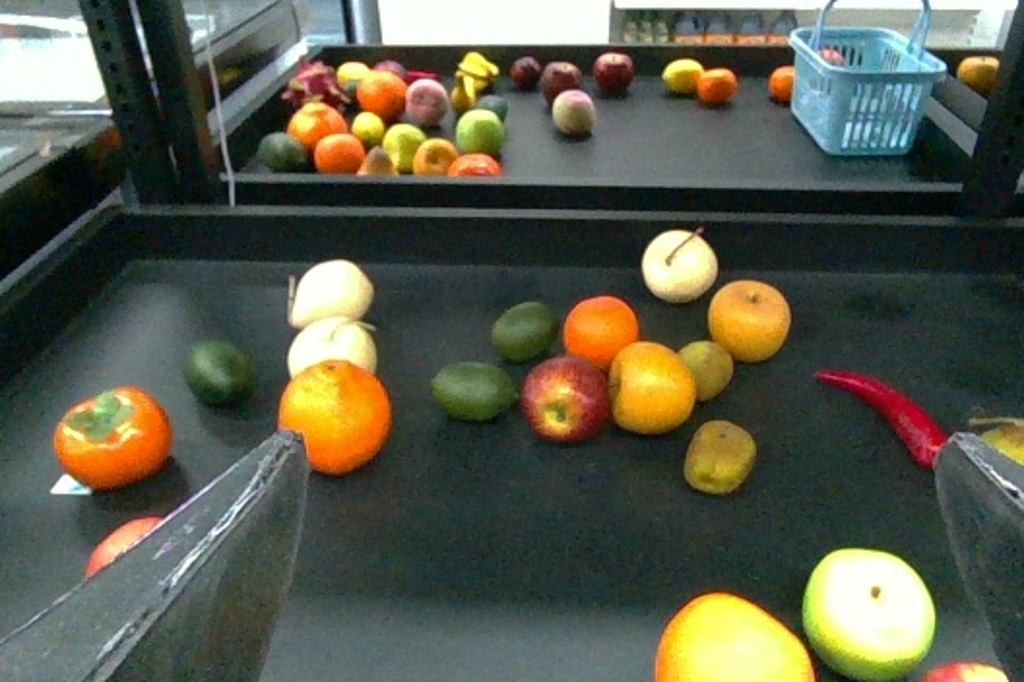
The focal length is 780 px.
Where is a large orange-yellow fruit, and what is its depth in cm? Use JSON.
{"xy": [732, 667], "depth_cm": 44.0}
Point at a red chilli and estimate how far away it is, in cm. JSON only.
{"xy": [916, 427], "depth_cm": 69.7}
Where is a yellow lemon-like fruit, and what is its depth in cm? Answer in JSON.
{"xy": [683, 76], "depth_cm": 161.1}
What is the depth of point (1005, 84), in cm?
92.5
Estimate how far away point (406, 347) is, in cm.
84.0
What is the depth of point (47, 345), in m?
0.845
